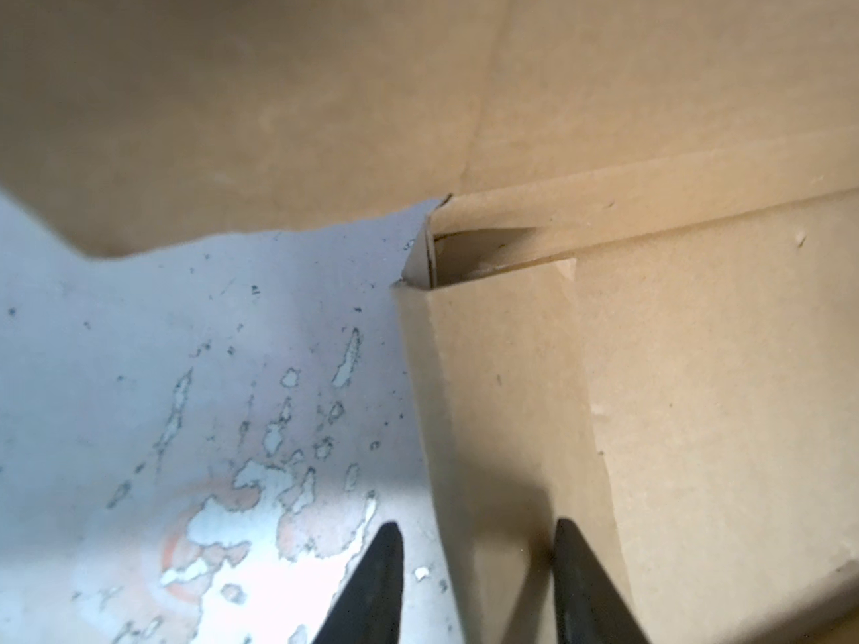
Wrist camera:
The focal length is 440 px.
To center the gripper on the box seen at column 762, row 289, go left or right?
Right for the box seen at column 762, row 289.

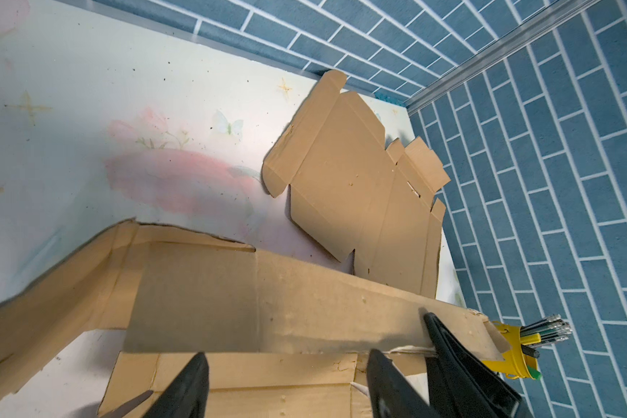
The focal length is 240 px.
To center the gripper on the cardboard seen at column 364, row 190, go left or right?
Right for the cardboard seen at column 364, row 190.

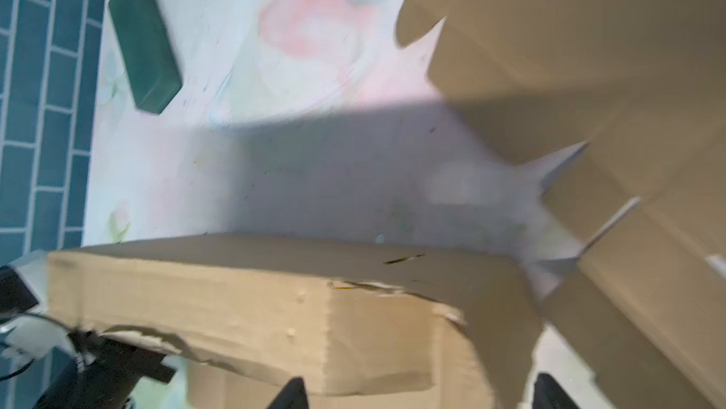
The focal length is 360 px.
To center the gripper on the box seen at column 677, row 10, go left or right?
Right for the box seen at column 677, row 10.

